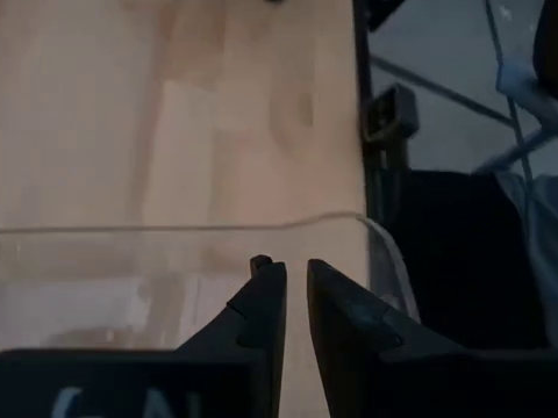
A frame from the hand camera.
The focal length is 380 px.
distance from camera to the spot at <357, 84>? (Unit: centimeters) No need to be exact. Around 42 centimeters.
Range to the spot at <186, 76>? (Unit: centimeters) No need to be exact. Roughly 31 centimeters.
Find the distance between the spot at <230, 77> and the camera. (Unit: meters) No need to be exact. The camera is 0.34 meters from the spot at <230, 77>.
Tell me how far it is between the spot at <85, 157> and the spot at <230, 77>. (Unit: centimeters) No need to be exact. About 15 centimeters.
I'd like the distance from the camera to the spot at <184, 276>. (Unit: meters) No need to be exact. 0.26 meters, roughly.
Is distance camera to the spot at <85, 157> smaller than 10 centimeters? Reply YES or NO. NO
